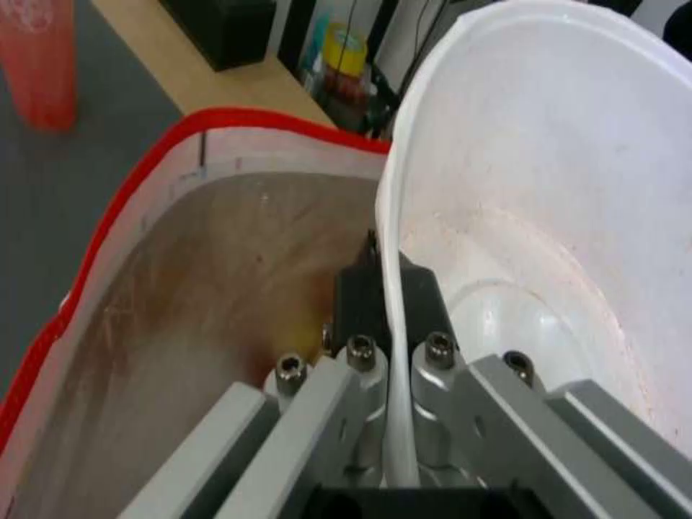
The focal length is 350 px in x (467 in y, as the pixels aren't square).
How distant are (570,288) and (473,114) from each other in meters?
0.102

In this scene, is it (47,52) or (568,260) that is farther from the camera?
(47,52)

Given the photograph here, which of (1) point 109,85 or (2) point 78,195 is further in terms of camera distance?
(1) point 109,85

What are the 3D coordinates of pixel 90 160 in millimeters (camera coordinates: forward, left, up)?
(445, 326, 94)

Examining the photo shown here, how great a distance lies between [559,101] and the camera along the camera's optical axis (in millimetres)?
188

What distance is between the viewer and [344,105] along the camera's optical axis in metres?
0.987

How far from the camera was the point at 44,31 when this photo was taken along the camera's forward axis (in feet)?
1.184

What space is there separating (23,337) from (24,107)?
21.3 centimetres

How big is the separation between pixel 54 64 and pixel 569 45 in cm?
49.3

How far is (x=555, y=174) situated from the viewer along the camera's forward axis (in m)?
0.207

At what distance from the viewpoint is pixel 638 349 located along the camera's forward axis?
19.8 centimetres

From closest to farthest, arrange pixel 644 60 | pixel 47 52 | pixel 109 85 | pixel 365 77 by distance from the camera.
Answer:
pixel 644 60 < pixel 47 52 < pixel 109 85 < pixel 365 77

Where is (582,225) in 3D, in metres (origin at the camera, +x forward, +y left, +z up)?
(0.209, -0.142, 0.015)

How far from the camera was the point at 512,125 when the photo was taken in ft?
0.648

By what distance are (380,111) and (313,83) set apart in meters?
0.306

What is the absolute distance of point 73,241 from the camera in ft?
1.289

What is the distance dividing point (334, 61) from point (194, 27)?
38.5cm

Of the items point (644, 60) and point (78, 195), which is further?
point (78, 195)

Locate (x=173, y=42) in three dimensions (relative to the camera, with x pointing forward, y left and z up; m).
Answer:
(0.617, 0.306, 0.288)

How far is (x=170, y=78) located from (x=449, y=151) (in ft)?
1.801

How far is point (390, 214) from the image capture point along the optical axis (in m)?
0.124

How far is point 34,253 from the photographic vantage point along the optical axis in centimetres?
37.1

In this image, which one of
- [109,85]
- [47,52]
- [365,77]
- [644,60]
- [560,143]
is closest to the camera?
[644,60]
